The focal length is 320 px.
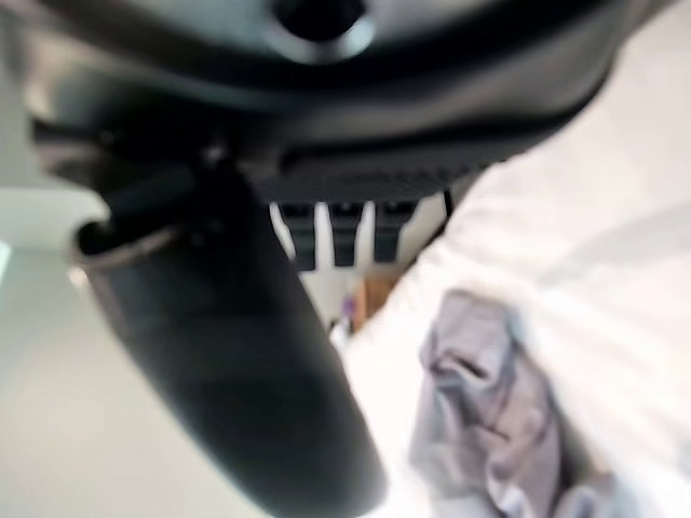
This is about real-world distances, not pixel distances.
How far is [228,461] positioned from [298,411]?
0.064 ft

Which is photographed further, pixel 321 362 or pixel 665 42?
pixel 665 42

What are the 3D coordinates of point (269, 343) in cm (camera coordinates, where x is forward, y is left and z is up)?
(7.5, 1.7, -1.7)

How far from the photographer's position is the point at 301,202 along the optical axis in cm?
9.3

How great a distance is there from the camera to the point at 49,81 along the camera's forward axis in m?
0.048

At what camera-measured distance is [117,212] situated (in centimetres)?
6.3

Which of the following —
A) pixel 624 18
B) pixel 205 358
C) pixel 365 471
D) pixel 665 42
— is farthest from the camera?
pixel 665 42

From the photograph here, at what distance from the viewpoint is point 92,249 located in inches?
2.46

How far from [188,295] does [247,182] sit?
0.088ft

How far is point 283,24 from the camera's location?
0.041 metres

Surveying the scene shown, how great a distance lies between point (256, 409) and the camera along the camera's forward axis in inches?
3.06

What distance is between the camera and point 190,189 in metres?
0.063

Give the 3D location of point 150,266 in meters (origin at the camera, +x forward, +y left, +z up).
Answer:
(0.062, 0.037, 0.001)

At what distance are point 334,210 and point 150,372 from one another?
86 mm

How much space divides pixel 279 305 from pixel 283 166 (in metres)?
0.031

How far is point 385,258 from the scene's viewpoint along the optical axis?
0.511 ft

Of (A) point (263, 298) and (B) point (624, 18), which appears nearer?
(B) point (624, 18)

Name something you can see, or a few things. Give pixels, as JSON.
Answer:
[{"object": "grey garment", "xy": [486, 410]}]
